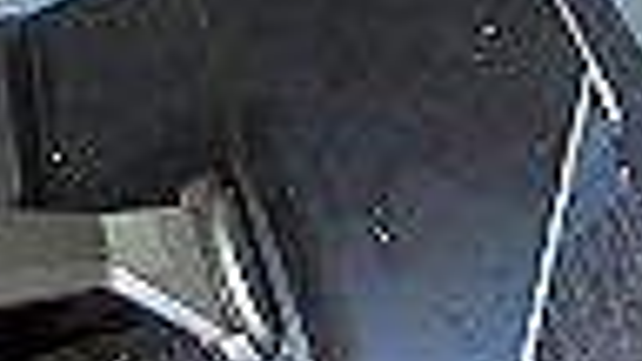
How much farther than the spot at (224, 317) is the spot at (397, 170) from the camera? Roughly 91 millimetres farther from the camera.
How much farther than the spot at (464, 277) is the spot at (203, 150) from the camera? Roughly 75 millimetres farther from the camera.
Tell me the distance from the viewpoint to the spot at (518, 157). It's about 396 millimetres away.
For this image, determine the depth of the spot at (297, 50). 438 millimetres from the camera.
